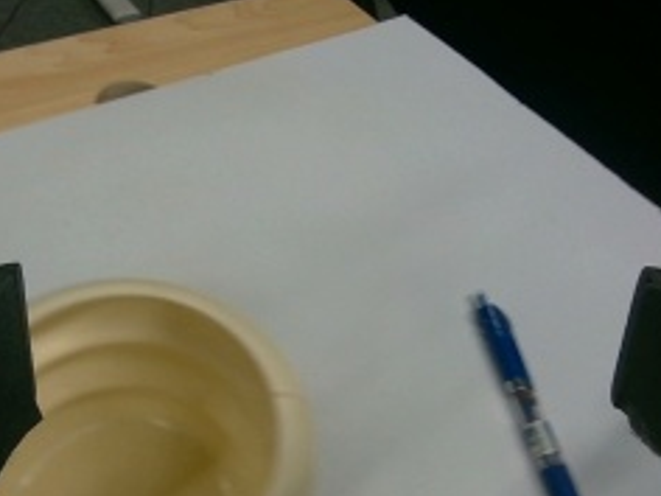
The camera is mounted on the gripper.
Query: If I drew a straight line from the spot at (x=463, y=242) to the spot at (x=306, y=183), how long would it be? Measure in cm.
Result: The segment joining the spot at (x=463, y=242) and the spot at (x=306, y=183) has a length of 9.8cm.
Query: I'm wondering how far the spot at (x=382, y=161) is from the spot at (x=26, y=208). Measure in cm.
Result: Between the spot at (x=26, y=208) and the spot at (x=382, y=161), the distance is 21.3cm.
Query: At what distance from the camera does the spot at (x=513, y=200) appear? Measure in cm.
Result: The spot at (x=513, y=200) lies at roughly 40.2cm from the camera.
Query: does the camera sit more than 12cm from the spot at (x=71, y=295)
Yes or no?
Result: Yes
